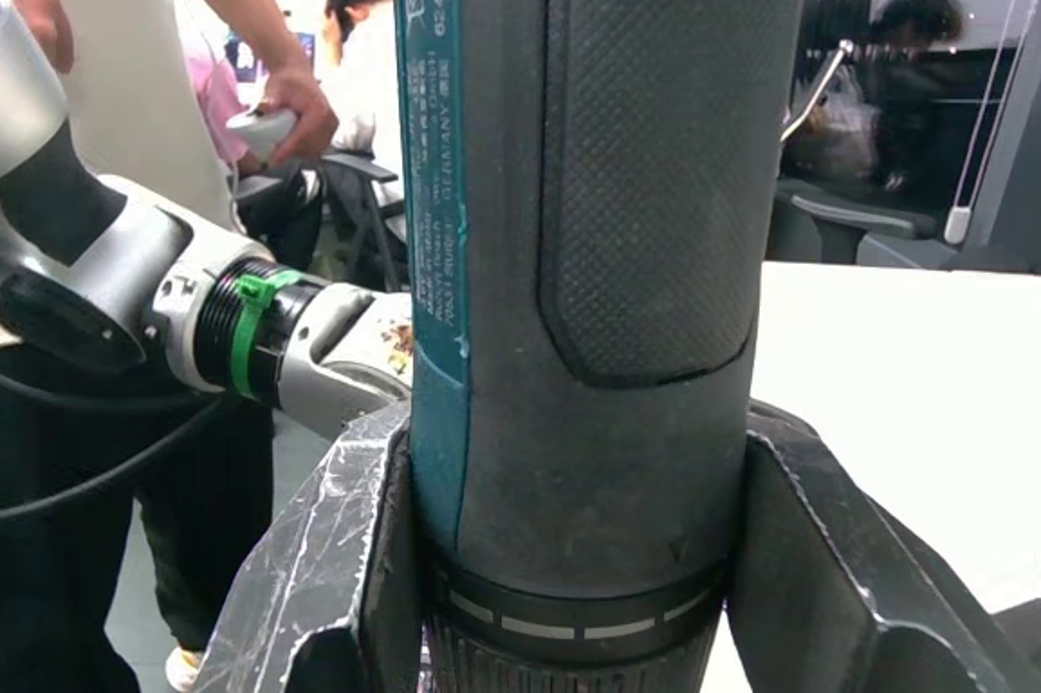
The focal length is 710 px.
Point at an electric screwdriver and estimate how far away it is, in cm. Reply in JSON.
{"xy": [596, 62], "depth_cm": 5.5}
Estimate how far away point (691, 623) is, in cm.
7.8
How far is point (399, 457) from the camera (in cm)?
7.7
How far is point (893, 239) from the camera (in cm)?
109.5
